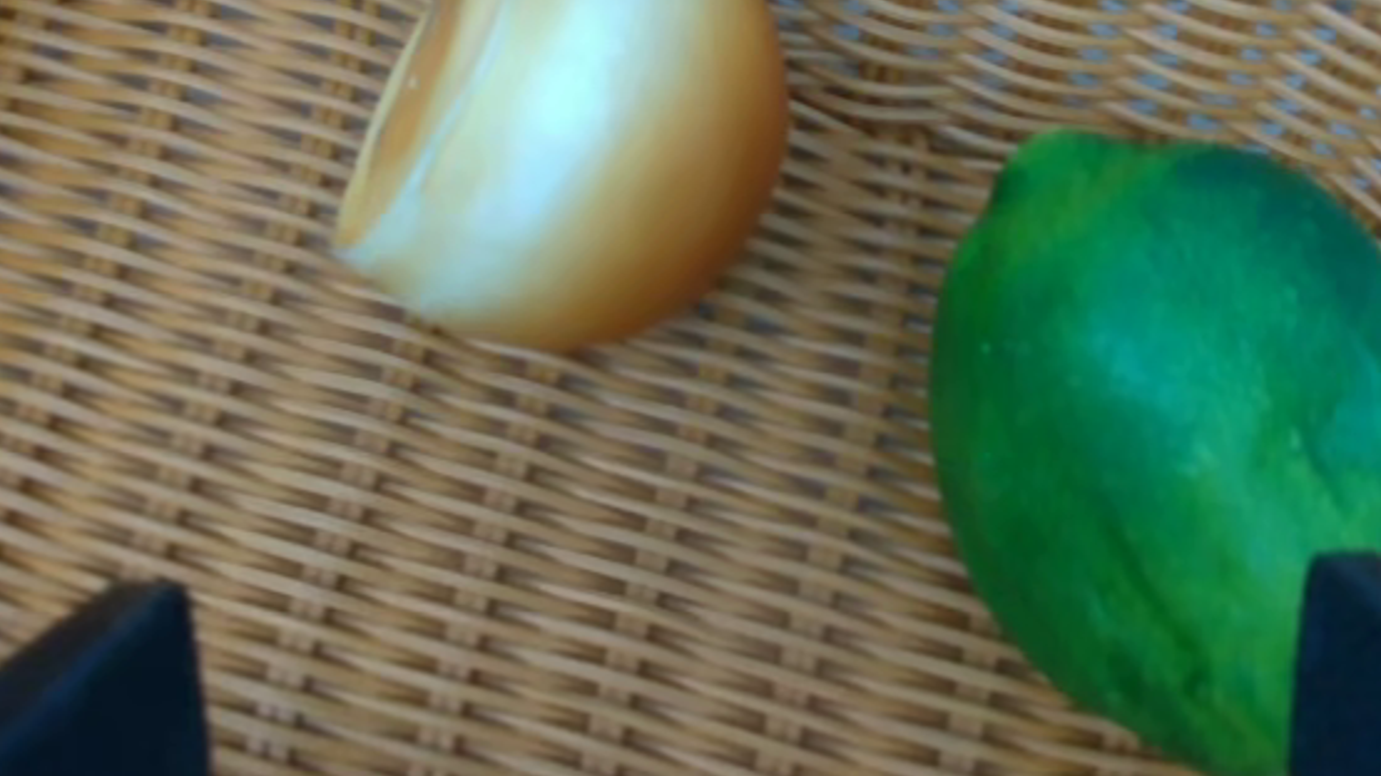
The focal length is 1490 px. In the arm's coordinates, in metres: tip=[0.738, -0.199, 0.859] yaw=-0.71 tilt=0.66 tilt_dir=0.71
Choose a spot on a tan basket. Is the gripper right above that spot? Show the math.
Tan basket: pixel (630, 595)
Going straight down, the gripper lands at: (643, 659)
Error right in the image ≈ -0.001 m
Error up in the image ≈ 0.009 m
Image right, in the arm's axes = (cos(yaw), sin(yaw)) = (cos(-0.71), sin(-0.71)) = (0.758, -0.652)
Image up, in the arm's axes = (-sin(yaw), cos(yaw)) = (0.652, 0.758)
Move = error right × image right + error up × image up = -0.001 × (0.758, -0.652) + 0.009 × (0.652, 0.758) = (0.005, 0.007) m
Goal = tip + move = (0.738, -0.199) + (0.005, 0.007) = (0.743, -0.192) m
Distance to move = √(0.005² + 0.007²) = 0.009 m
Lined up (within 0.02 m)? 0.009 < 0.02, so yes
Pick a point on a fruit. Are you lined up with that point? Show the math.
Fruit: pixel (1188, 391)
Going straight down, the gripper lands at: (643, 659)
Error right in the image ≈ 0.062 m
Error up in the image ≈ 0.031 m
Image right, in the arm's axes = (cos(yaw), sin(yaw)) = (cos(-0.71), sin(-0.71)) = (0.758, -0.652)
Image up, in the arm's axes = (-sin(yaw), cos(yaw)) = (0.652, 0.758)
Move = error right × image right + error up × image up = 0.062 × (0.758, -0.652) + 0.031 × (0.652, 0.758) = (0.067, -0.017) m
Goal = tip + move = (0.738, -0.199) + (0.067, -0.017) = (0.805, -0.216) m
Distance to move = √(0.067² + (-0.017)²) = 0.069 m
Lined up (within 0.02 m)? 0.069 ≥ 0.02, so no
